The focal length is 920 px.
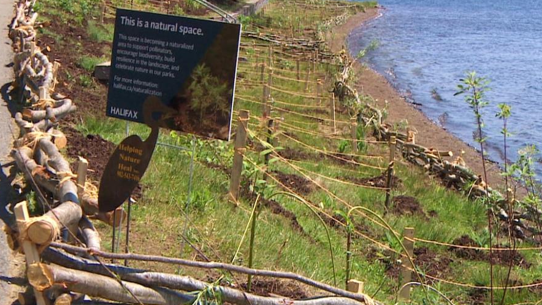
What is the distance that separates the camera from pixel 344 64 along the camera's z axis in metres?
27.0

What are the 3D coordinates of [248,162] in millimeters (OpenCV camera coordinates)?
(-267, 118, 11000)

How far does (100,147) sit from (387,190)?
4263mm

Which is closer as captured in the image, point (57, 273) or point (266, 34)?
point (57, 273)

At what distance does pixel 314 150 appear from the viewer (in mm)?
14401

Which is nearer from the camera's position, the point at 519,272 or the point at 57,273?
the point at 57,273

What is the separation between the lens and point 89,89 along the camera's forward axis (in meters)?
14.0

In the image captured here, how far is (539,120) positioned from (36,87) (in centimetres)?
2057

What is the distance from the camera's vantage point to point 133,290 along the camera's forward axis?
5.93m

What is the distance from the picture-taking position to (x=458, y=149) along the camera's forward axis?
2235cm

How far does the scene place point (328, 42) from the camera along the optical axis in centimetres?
3921

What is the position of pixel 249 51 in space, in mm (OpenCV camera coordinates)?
(-604, -2901, 26396)

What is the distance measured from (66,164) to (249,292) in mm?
1986

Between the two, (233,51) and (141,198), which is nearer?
(233,51)

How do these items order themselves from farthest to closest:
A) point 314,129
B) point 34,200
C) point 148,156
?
1. point 314,129
2. point 34,200
3. point 148,156

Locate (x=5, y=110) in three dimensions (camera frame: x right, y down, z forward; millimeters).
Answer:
(-3524, -552, 12352)

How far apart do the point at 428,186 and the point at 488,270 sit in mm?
3981

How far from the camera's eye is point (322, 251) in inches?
384

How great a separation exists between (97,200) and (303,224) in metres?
4.12

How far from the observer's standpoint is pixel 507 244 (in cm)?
1223

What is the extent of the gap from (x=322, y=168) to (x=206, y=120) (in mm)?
7298

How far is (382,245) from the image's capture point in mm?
9433

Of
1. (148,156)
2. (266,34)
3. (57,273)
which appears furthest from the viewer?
(266,34)
